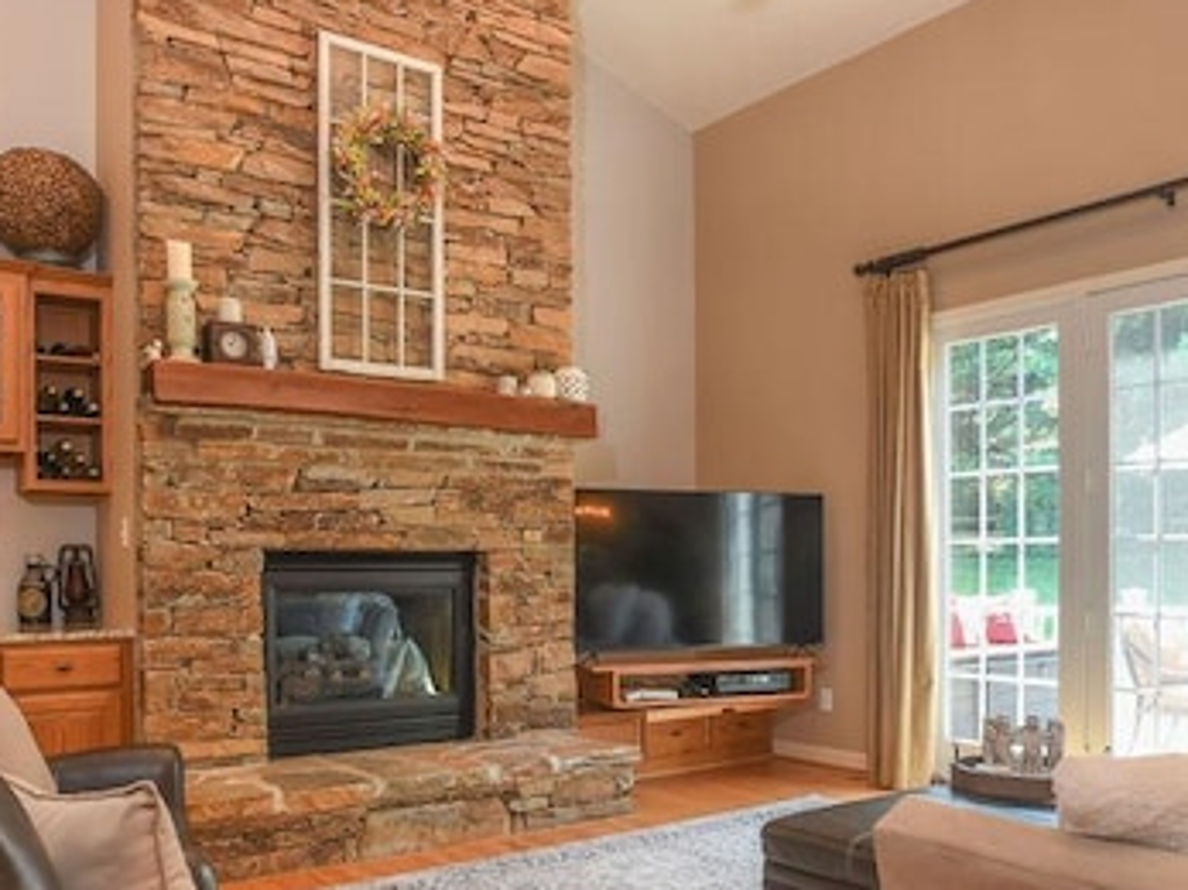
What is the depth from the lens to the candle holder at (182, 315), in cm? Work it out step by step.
Edge pixels: (180, 280), (180, 360)
True size across the view ≈ 29.8 cm
Apparent size = 360 − 280 = 80 px
Focal length ≈ 1080 px
Distance from the camera = focal length × true size ÷ apparent size = 1080 × 29.8 ÷ 80 = 402.3 cm
